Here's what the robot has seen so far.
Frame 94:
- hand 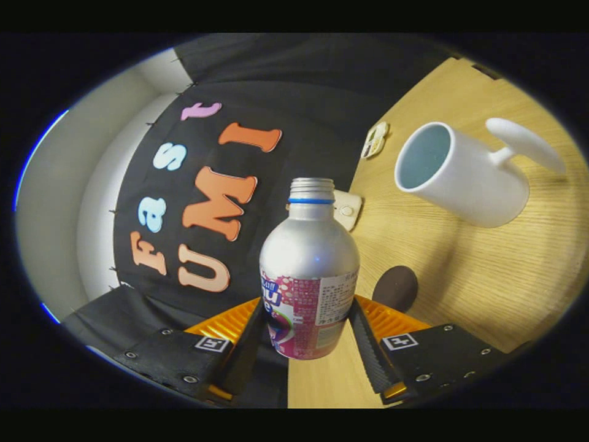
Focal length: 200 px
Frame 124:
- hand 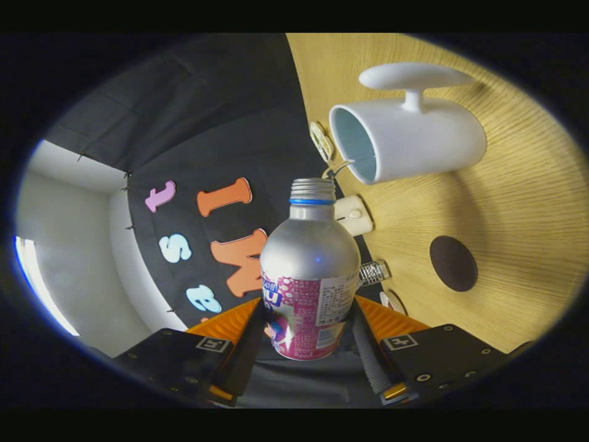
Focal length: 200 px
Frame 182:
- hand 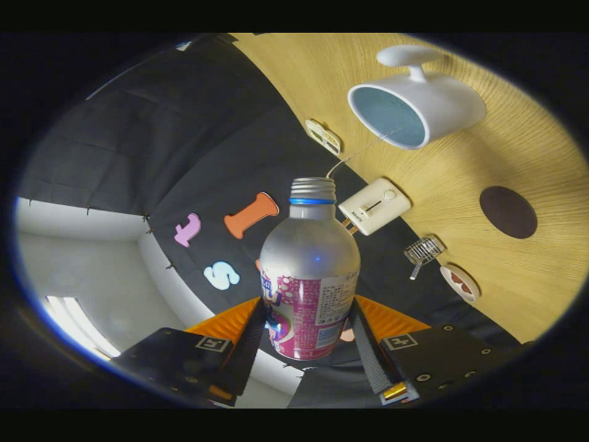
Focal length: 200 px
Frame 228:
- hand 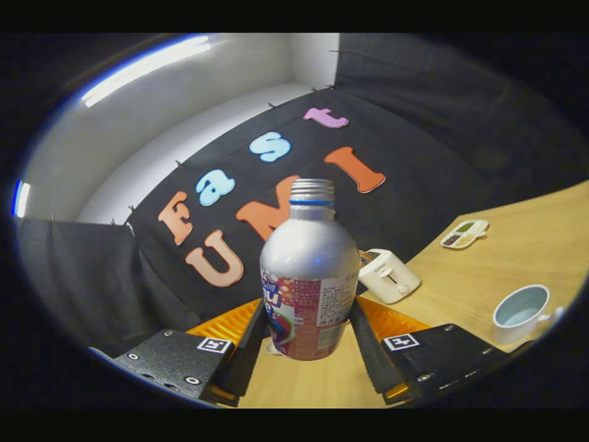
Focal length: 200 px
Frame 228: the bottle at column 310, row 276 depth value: 10 centimetres
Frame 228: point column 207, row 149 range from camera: 107 centimetres
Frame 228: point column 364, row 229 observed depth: 84 centimetres
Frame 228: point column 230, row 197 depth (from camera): 98 centimetres
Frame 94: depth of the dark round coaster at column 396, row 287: 23 centimetres
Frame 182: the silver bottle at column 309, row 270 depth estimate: 10 centimetres
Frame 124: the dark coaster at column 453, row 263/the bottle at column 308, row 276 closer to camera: The bottle
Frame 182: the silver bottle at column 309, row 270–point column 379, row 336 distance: 6 centimetres
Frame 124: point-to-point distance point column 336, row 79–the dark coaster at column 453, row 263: 36 centimetres
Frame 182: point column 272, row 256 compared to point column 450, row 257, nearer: Point column 272, row 256
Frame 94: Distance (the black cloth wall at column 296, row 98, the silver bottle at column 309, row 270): 100 centimetres
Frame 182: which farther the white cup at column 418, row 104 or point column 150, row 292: Point column 150, row 292
